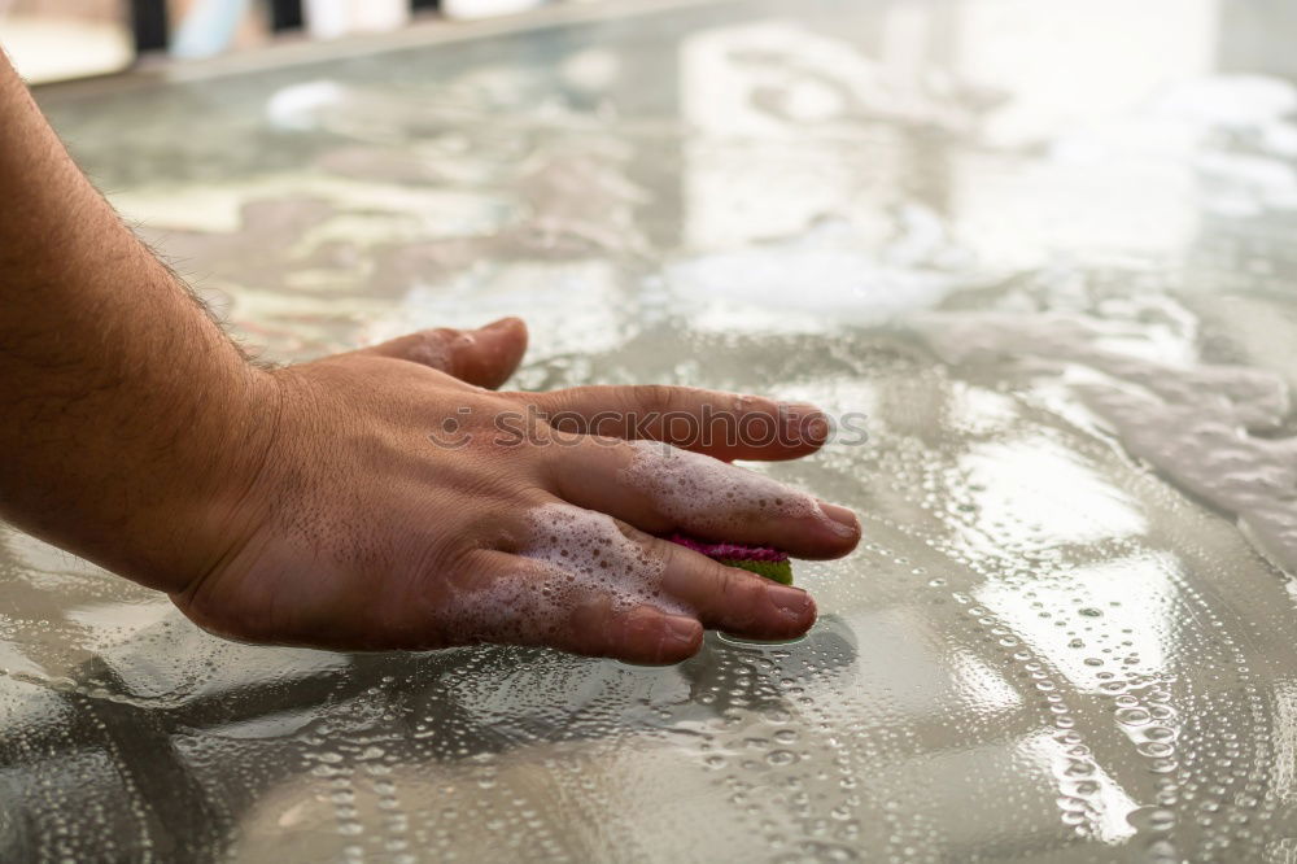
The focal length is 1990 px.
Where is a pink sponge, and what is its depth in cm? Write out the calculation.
Position in the image: (743, 557)
Opposite edges: (668, 537), (791, 571)
Span in pixels = √((791 − 668)² + (571 − 537)²) = 128 px
Actual span ≈ 3.6 cm
Depth = focal length × actual span / span in pixels = 1990 × 3.6 / 128 = 56.0 cm
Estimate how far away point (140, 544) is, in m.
0.53
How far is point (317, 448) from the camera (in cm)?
56.1
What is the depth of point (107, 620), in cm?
55.7
